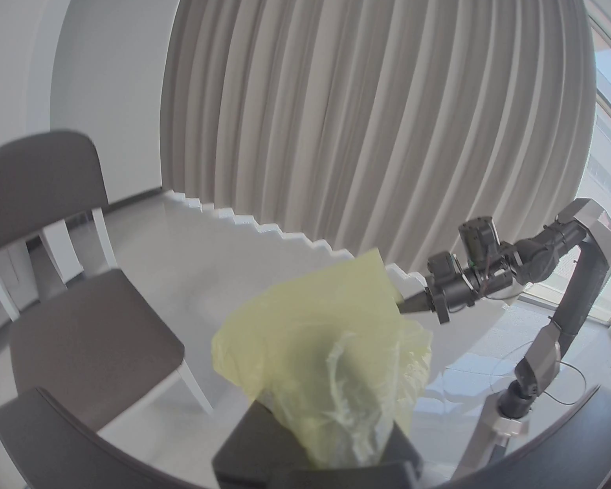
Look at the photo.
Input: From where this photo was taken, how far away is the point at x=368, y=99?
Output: About 39.1 inches
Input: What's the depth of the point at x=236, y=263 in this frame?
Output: About 48.7 inches
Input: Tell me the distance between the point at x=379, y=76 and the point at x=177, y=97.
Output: About 65.2 inches
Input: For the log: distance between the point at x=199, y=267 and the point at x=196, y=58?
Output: About 64.0 inches
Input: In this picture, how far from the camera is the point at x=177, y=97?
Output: About 52.6 inches
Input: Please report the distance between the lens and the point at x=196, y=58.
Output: About 43.8 inches
